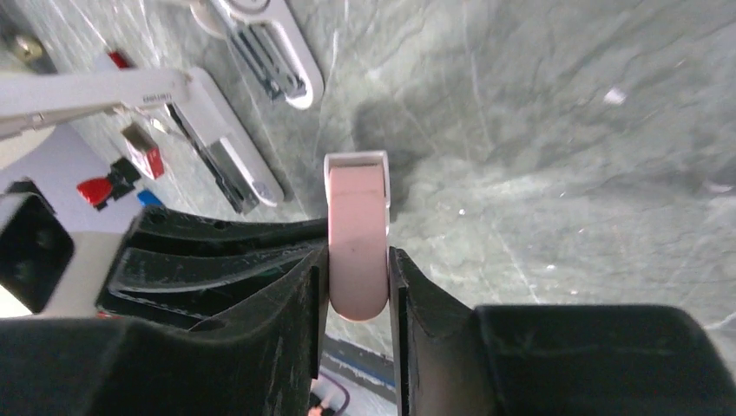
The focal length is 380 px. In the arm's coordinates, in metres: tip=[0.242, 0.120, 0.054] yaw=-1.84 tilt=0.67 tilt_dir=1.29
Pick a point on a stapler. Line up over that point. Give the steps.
Stapler: at (44, 100)
Spot straight below the gripper: (360, 253)
Offset right in the picture ≈ -0.164 m
Offset up in the picture ≈ 0.023 m
Picture right, in the arm's axes = (cos(yaw), sin(yaw)) = (cos(-1.84), sin(-1.84)) = (-0.266, -0.964)
Picture up, in the arm's axes = (-sin(yaw), cos(yaw)) = (0.964, -0.266)
Move = offset right × picture right + offset up × picture up = -0.164 × (-0.266, -0.964) + 0.023 × (0.964, -0.266) = (0.066, 0.152) m
New position = tip + move = (0.242, 0.120) + (0.066, 0.152) = (0.308, 0.272) m
Length of the move = √(0.066² + 0.152²) = 0.166 m
Already lined up (within 0.02 m)? 0.166 ≥ 0.02, so no
